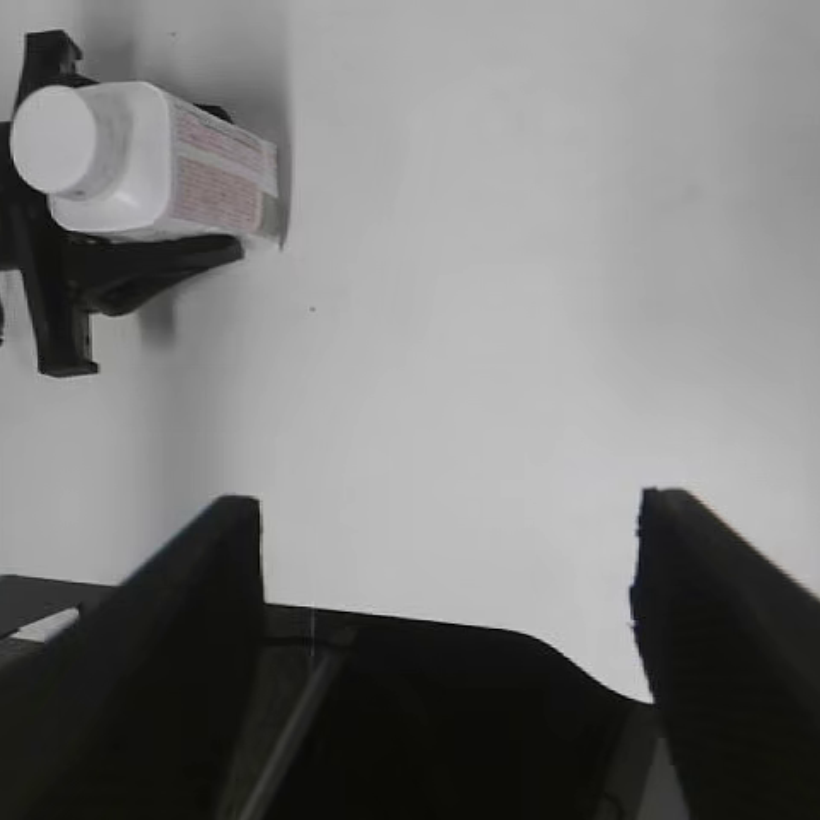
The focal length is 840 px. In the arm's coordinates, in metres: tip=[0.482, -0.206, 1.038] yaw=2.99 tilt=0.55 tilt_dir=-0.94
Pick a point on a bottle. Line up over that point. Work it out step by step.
Bottle: pixel (166, 163)
Where the gripper would land: (677, 410)
Gap right in the image ≈ -0.178 m
Gap up in the image ≈ 0.098 m
Image right, in the arm's axes = (cos(yaw), sin(yaw)) = (cos(2.99), sin(2.99)) = (-0.989, 0.151)
Image up, in the arm's axes = (-sin(yaw), cos(yaw)) = (-0.151, -0.989)
Move = gap right * image right + gap up * image up = -0.178 * (-0.989, 0.151) + 0.098 * (-0.151, -0.989) = (0.161, -0.124) m
New position = tip + move = (0.482, -0.206) + (0.161, -0.124) = (0.643, -0.330) m
Length of the move = sqrt(0.161^2 + (-0.124)^2) = 0.203 m
Lined up before the move (within 0.02 m)? 0.203 >= 0.02, so no
